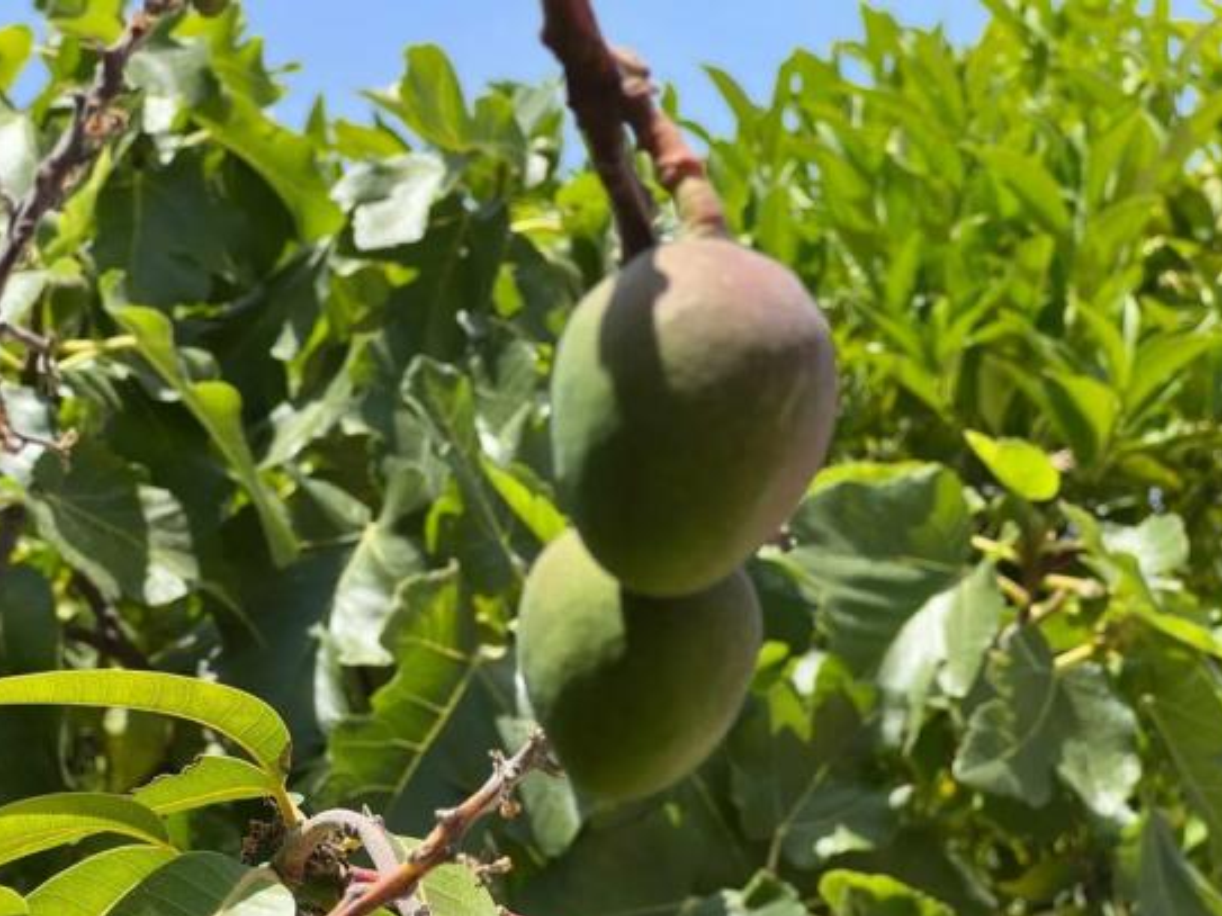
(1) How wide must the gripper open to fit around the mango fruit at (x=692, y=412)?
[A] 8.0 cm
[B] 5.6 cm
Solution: A
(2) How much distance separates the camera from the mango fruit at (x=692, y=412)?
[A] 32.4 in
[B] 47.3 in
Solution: A
